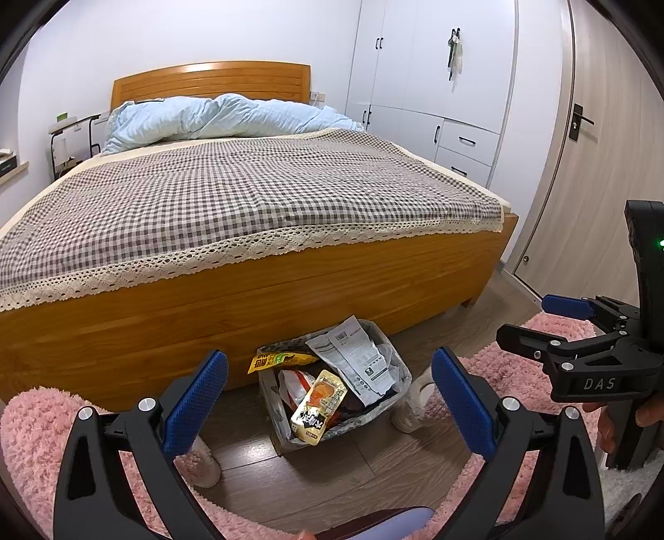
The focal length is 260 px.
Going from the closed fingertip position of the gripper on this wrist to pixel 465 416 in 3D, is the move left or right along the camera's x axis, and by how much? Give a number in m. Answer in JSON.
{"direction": "right", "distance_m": 0.055}

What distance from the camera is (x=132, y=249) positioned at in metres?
0.27

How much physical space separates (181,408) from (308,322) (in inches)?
16.41

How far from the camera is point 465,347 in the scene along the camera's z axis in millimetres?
777

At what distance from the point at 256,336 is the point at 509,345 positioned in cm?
40.0

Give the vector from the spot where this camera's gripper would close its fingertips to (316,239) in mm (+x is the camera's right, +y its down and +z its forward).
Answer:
(-17, -94, 249)

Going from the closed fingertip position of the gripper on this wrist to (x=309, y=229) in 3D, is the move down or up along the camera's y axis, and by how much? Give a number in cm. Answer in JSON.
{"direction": "up", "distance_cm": 10.8}

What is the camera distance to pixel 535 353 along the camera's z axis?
0.11 meters

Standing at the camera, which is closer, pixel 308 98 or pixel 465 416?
pixel 465 416

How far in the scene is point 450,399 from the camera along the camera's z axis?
0.10 metres

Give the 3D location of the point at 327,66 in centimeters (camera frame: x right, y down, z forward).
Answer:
(-0.4, -204.0, 182.2)

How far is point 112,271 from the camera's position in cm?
25.1

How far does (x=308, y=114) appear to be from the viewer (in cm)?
107.7

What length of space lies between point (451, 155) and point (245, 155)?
4.248ft

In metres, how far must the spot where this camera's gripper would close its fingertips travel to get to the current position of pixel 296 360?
0.31

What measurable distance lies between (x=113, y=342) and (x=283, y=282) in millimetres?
310

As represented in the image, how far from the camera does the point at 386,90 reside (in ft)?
5.33

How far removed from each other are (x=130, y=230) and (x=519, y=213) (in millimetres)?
1523

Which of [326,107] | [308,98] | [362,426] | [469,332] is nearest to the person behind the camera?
[362,426]

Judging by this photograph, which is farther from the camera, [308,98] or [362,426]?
[308,98]

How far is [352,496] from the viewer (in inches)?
15.68

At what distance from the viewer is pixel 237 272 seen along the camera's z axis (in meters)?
0.35

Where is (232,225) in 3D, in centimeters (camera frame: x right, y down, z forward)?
(-12.9, -7.2, 32.3)

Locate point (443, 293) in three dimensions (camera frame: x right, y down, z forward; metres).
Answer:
(0.351, 0.043, 0.719)

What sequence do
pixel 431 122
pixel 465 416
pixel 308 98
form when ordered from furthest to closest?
pixel 308 98 → pixel 431 122 → pixel 465 416

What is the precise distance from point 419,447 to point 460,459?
0.410 feet

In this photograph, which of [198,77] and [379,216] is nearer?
[379,216]
